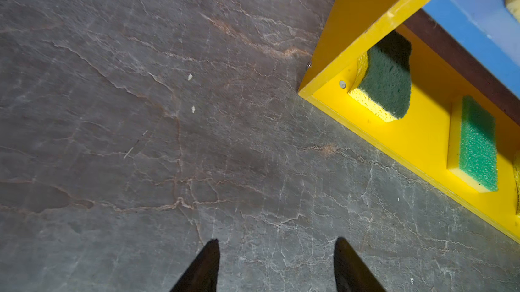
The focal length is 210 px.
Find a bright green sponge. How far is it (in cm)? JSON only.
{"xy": [472, 145], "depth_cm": 28.5}
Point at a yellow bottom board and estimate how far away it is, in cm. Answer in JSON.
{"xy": [412, 139], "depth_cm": 27.3}
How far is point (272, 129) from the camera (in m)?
0.214
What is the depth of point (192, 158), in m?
0.179
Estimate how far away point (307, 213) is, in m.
0.207
